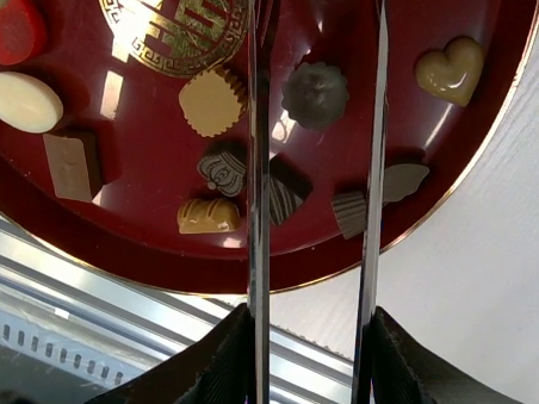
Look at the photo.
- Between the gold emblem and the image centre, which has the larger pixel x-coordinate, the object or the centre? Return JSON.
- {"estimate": "the centre"}
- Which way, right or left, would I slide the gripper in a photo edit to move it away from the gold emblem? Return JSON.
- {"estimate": "right"}
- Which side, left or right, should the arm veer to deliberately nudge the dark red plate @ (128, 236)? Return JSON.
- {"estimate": "left"}
